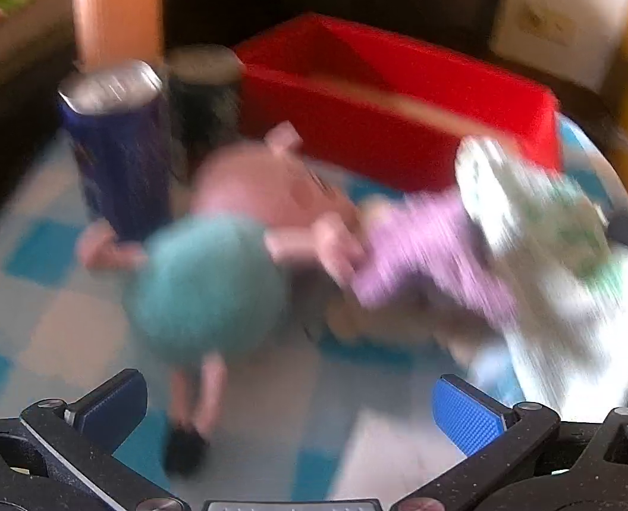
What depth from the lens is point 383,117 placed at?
31.2cm

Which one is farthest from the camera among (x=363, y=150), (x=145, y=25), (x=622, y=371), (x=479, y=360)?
(x=363, y=150)

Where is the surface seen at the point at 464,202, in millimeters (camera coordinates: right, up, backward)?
(68, 24, -192)

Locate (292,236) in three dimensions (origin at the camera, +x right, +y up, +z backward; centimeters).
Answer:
(-1.0, 0.9, -21.0)

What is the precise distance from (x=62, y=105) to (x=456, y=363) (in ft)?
0.850

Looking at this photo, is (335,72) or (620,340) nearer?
(620,340)

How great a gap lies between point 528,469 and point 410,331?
0.567ft

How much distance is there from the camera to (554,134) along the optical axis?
33.7 centimetres

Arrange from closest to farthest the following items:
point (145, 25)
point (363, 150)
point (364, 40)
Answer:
point (145, 25)
point (363, 150)
point (364, 40)

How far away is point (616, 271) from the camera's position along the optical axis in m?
0.207

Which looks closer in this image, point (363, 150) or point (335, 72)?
point (363, 150)

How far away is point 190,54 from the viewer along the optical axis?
29.2cm

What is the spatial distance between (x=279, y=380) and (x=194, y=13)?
2.302 ft

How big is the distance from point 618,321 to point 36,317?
329 mm

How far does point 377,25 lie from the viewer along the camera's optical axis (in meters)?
0.846

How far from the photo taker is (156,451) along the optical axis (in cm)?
19.0

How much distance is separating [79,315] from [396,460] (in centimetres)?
19.5

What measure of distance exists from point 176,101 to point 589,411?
30.7 centimetres

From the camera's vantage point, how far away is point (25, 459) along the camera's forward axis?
73mm

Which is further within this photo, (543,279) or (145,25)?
(145,25)

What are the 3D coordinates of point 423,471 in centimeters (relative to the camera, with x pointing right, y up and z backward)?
(5.6, -10.8, -20.1)

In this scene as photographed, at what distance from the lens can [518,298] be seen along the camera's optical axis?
0.640 ft

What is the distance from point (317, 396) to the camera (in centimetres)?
22.4
